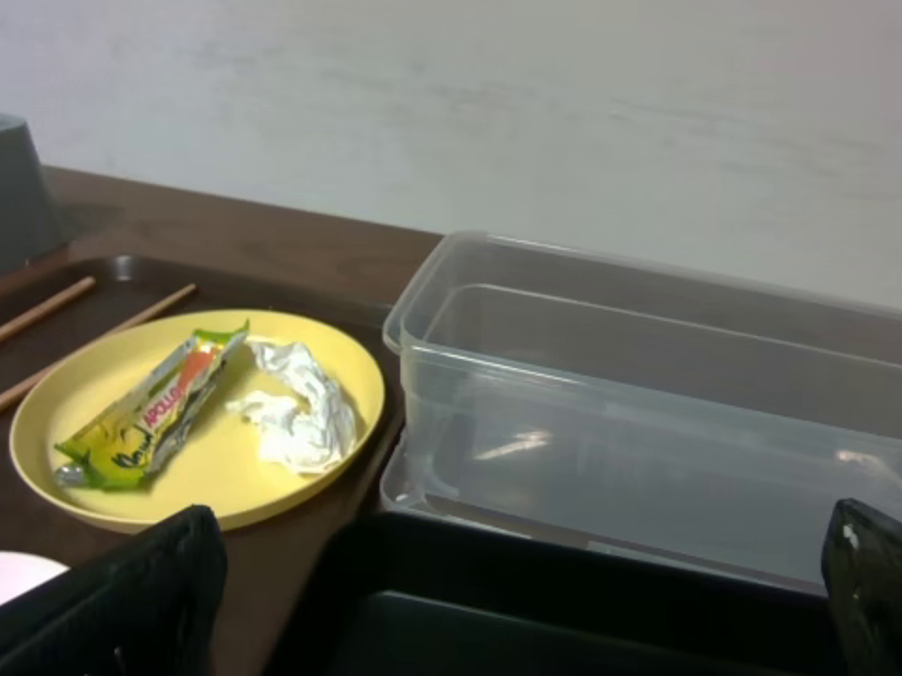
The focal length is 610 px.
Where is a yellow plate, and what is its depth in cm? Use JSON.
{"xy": [218, 477], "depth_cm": 30.9}
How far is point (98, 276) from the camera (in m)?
0.462
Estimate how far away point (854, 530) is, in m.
0.085
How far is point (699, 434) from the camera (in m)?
0.258
